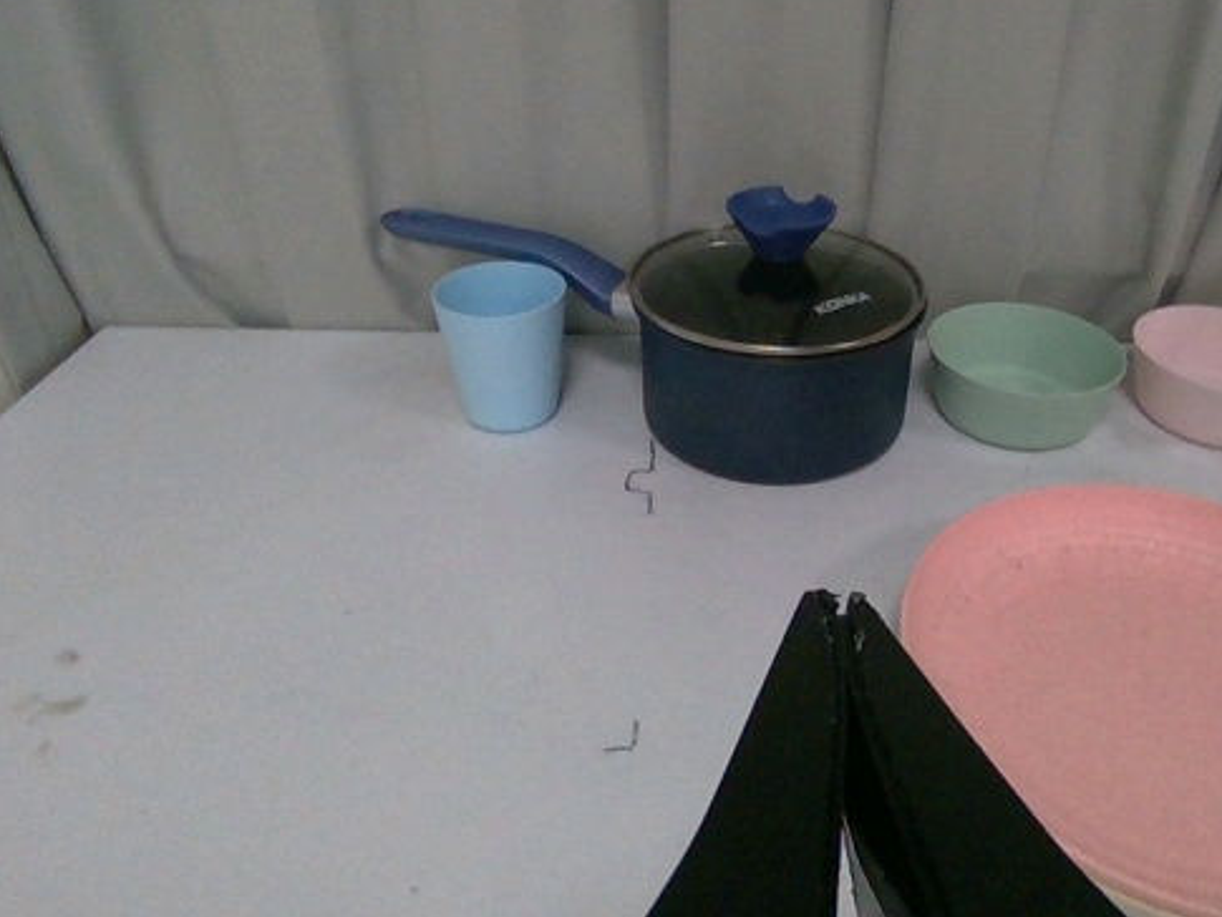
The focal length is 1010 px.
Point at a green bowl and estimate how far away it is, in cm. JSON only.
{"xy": [1021, 404], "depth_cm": 57.2}
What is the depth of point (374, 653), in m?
0.45
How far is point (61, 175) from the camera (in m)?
0.61
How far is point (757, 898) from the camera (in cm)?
6.2
